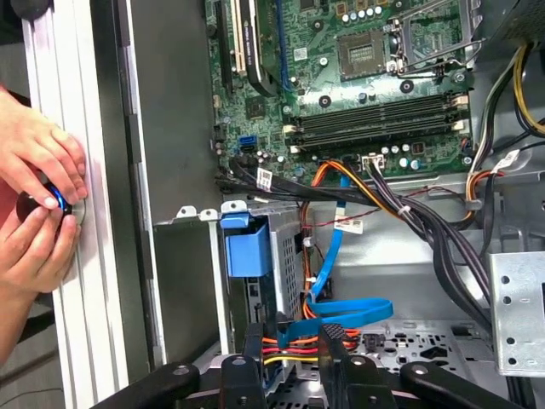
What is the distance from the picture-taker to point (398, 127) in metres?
0.30

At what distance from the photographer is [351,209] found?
11.35 inches

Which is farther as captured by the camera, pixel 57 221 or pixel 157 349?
pixel 57 221

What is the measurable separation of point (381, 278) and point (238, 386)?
27.1 centimetres

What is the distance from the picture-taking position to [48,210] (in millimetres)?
410

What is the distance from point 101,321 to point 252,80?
0.38 metres

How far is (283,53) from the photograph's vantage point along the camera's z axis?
1.091 feet

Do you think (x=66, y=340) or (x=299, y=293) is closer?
(x=299, y=293)

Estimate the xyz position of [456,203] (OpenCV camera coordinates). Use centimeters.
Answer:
(17.0, -0.5, 30.6)

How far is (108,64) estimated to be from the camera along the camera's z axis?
0.711ft

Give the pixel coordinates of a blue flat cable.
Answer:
(348, 311)

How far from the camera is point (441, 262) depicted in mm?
218

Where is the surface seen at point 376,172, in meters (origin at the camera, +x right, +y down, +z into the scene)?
(0.087, -0.029, 0.278)

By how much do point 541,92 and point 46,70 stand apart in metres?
0.58

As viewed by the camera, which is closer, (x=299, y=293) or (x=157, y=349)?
(x=157, y=349)

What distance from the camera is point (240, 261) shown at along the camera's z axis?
212 millimetres

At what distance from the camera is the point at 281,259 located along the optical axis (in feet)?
0.73

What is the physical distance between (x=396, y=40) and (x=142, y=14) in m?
0.22
